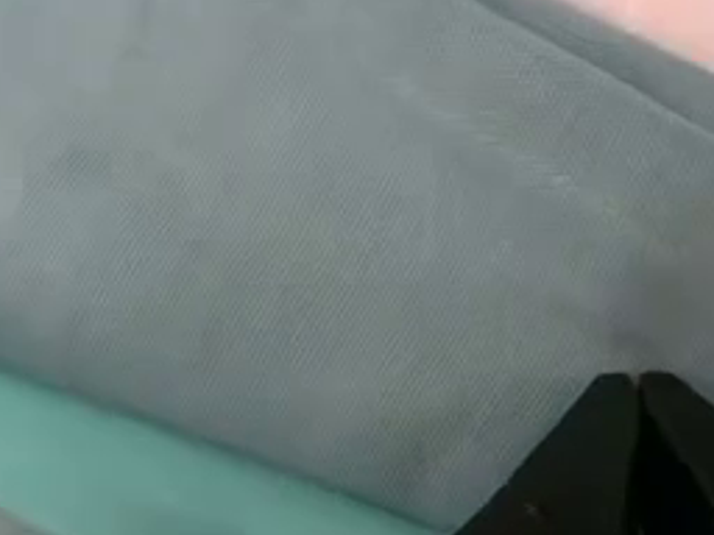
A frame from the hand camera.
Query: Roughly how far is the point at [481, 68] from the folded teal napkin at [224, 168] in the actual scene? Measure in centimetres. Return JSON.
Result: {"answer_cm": 3.5}
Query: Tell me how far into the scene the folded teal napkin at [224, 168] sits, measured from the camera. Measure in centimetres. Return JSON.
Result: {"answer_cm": 12.1}
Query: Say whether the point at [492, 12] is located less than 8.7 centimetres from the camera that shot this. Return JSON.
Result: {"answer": false}
